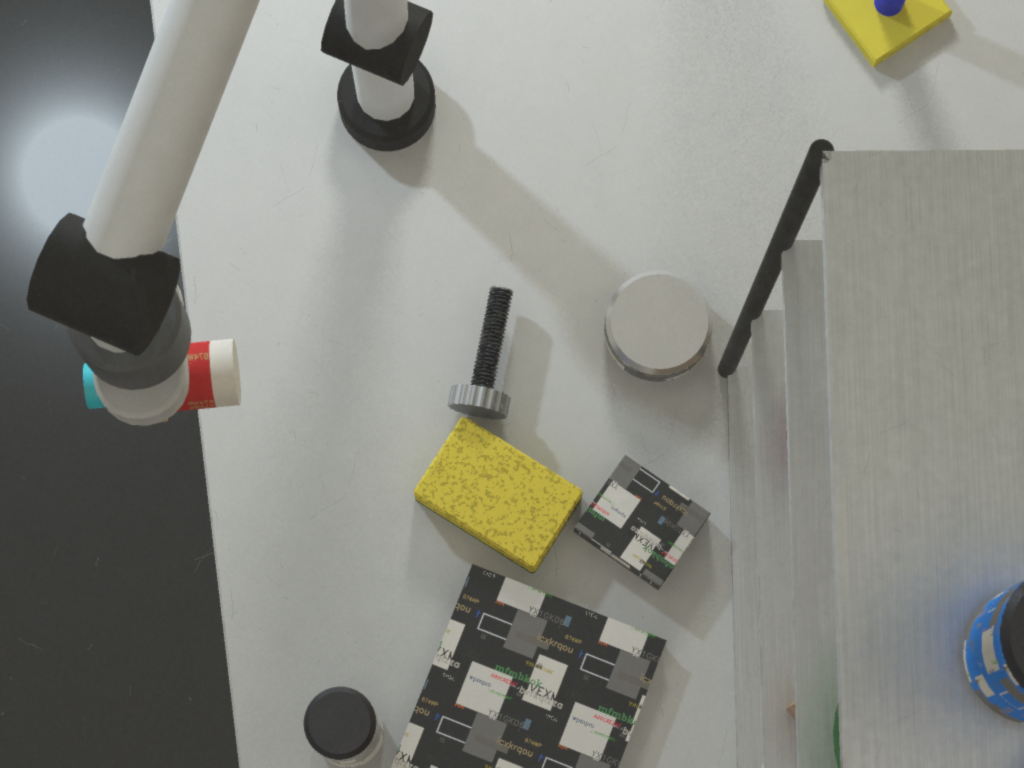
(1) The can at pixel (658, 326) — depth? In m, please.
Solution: 1.97 m.
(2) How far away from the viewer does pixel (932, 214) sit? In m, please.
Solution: 1.40 m.
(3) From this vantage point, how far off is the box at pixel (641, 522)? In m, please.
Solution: 1.95 m.
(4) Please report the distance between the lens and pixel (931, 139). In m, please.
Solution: 2.04 m.
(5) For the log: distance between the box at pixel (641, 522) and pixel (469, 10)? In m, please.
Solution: 0.45 m.
